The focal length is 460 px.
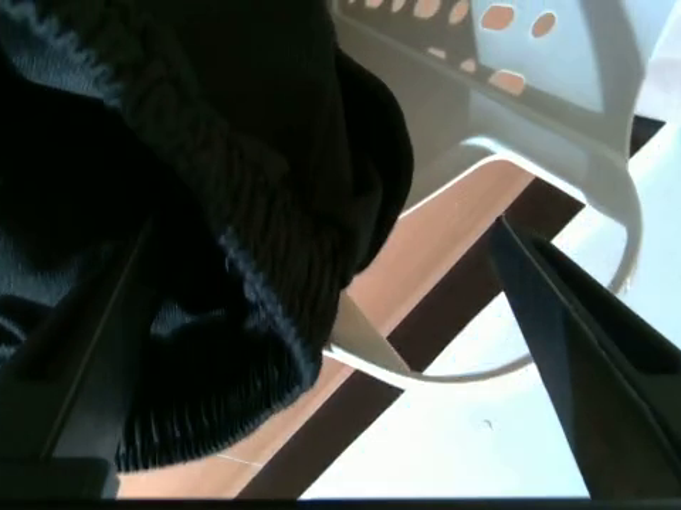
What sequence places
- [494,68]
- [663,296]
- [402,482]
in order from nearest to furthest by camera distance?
1. [494,68]
2. [663,296]
3. [402,482]

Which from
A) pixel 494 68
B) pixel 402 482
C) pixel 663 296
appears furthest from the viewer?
pixel 402 482

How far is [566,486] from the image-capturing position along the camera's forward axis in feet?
1.688

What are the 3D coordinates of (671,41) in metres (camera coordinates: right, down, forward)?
(0.364, -0.237, 0.546)

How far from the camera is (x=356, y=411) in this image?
0.737 meters

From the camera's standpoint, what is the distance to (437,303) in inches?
28.55

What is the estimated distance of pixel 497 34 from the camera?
290 millimetres

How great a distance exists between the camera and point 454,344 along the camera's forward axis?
0.681 meters

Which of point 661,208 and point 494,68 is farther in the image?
point 661,208

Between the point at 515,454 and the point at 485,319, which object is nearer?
the point at 515,454

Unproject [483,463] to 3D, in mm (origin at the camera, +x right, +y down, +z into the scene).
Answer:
(173, 257, 582)

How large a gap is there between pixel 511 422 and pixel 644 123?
0.429 meters

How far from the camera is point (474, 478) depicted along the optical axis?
583 mm

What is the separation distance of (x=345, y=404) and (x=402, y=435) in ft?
0.378

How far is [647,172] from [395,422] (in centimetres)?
47.3

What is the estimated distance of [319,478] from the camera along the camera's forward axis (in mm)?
736

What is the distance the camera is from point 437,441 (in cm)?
63.5

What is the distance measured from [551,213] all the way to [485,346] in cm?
20.4

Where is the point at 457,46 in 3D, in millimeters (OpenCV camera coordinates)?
(75, -135, 305)

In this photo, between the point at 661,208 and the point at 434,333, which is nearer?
the point at 661,208

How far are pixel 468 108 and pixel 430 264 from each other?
0.424 metres

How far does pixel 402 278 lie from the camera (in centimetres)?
68.9

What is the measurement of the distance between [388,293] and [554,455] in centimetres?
28.4
